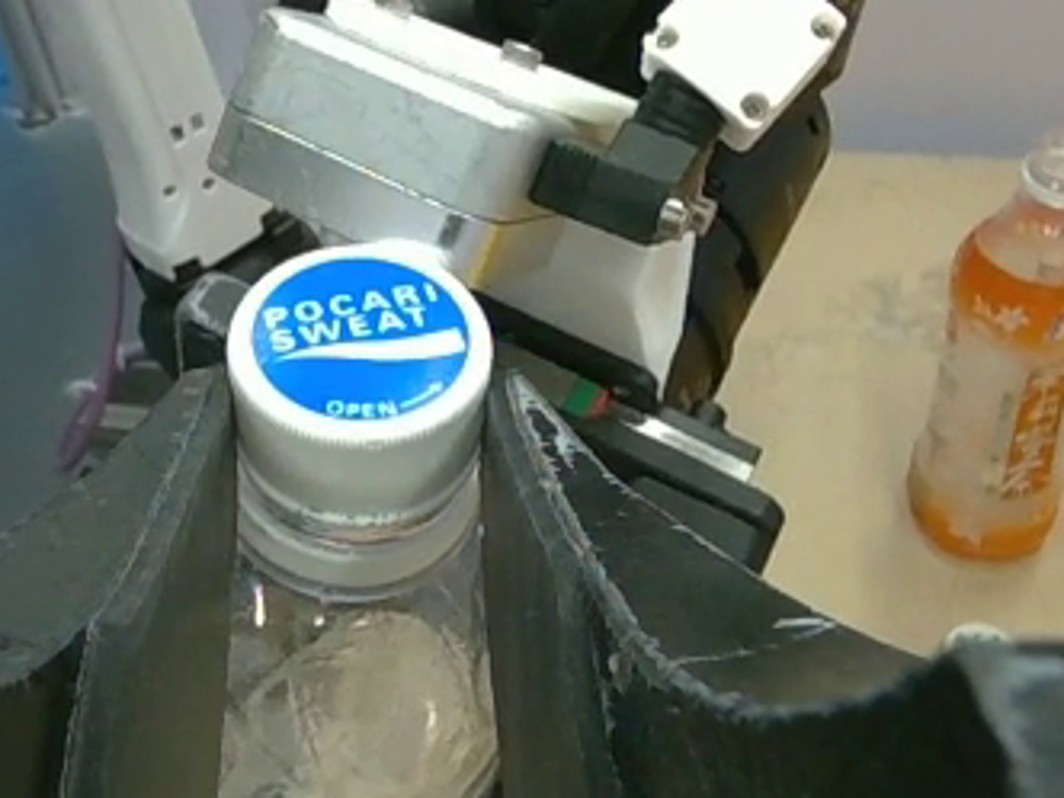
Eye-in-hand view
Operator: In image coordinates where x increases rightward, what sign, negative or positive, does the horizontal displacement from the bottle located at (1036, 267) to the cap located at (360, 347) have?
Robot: negative
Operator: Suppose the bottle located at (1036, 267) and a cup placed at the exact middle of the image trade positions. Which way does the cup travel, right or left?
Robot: right
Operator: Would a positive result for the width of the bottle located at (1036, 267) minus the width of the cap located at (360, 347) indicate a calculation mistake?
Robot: no
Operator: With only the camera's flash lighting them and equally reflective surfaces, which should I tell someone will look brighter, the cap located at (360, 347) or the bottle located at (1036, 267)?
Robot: the cap
